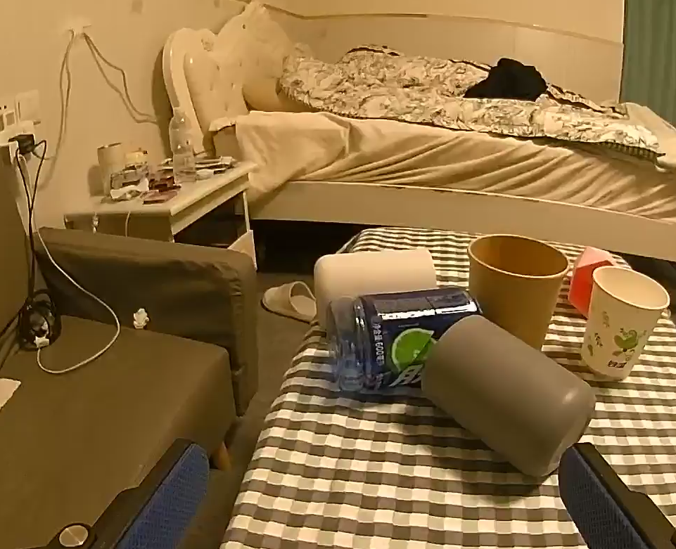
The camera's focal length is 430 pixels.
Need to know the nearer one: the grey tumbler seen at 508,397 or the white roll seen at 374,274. The grey tumbler.
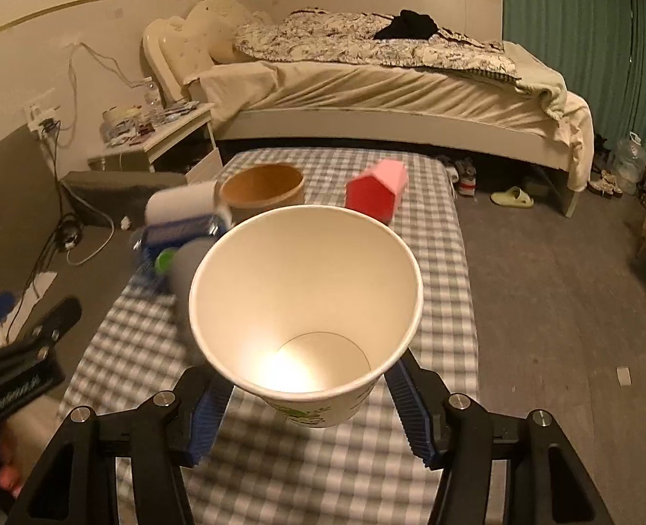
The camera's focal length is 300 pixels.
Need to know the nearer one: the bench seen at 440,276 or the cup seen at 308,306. The cup.
